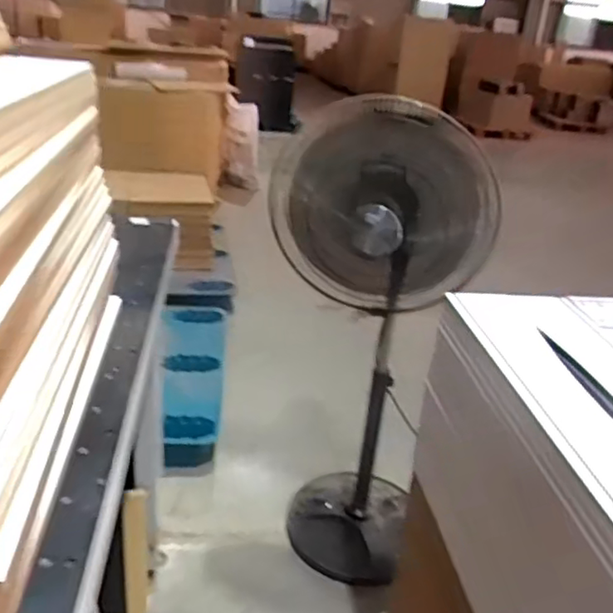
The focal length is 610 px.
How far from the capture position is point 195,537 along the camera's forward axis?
184.3 cm

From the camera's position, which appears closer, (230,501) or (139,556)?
(139,556)

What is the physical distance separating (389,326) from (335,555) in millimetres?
665

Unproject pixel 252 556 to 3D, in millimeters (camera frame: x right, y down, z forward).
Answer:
(-151, 708, 1733)

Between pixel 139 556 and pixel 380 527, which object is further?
pixel 380 527

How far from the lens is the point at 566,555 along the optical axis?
2.315ft

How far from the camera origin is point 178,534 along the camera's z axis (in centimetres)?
184.3

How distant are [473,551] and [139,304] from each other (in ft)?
2.214

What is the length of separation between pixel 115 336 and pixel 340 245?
1.796 ft

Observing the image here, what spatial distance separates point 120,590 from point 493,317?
1.085 metres

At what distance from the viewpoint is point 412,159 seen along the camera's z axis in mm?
1295

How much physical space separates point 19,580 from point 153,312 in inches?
22.60

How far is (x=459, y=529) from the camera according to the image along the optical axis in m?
0.984

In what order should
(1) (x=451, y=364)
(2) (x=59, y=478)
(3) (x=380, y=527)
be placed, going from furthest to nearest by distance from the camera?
1. (3) (x=380, y=527)
2. (1) (x=451, y=364)
3. (2) (x=59, y=478)

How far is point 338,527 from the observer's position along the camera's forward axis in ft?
5.669

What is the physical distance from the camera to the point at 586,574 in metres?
0.668

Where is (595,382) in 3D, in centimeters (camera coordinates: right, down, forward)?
(40.3, 10.6, 85.3)

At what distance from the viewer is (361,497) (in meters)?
1.765

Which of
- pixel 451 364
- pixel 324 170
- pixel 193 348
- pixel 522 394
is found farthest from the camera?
pixel 193 348

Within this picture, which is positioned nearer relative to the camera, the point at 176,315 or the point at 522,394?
the point at 522,394

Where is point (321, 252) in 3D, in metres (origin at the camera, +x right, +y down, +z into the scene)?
(0.031, -0.118, 1.324)

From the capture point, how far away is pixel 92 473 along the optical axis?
0.698 meters

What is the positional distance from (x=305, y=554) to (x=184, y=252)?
1598mm
